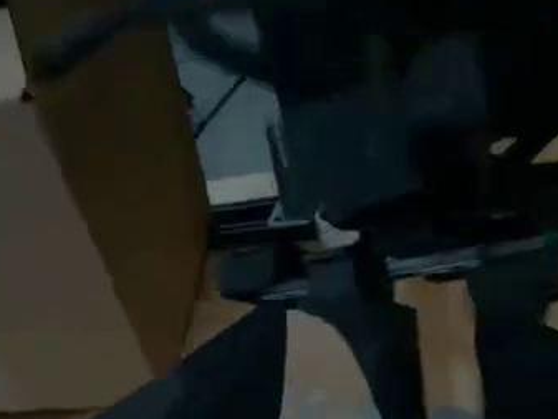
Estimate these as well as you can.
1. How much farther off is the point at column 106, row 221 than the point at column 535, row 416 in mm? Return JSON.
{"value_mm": 292}
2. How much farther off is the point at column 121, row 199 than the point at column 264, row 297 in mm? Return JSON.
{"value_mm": 165}
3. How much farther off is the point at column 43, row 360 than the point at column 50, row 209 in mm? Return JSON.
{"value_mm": 87}
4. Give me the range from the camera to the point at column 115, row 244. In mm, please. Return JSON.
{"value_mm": 377}
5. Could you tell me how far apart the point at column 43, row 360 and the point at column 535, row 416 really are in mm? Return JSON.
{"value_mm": 415}
